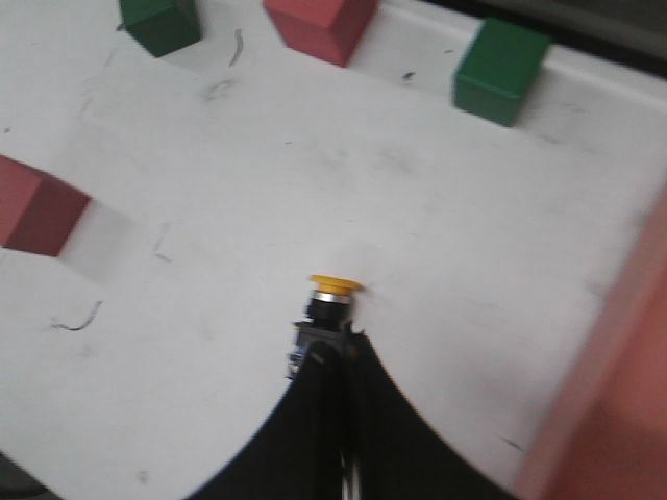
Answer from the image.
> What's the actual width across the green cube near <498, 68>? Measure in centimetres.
roughly 4.7 cm
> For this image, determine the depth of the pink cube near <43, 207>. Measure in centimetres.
roughly 41.3 cm
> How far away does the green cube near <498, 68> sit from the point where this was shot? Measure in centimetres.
roughly 34.2 cm
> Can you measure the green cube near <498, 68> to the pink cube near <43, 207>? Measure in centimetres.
roughly 35.9 cm
